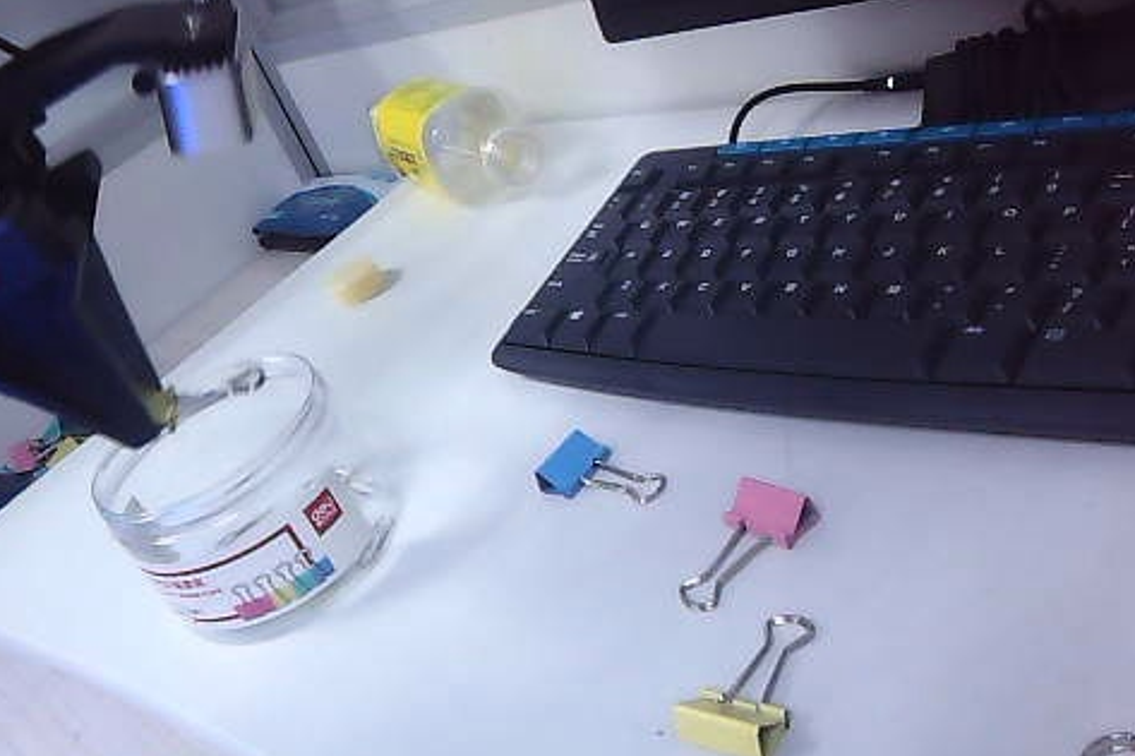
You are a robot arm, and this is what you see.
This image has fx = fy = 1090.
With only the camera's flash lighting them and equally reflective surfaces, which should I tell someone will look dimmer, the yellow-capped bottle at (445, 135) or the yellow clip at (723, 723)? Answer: the yellow-capped bottle
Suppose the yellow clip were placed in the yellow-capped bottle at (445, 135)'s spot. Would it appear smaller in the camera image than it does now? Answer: yes
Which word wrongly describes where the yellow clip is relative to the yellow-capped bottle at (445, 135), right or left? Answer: left
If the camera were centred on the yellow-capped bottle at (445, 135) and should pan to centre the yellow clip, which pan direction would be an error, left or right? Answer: left
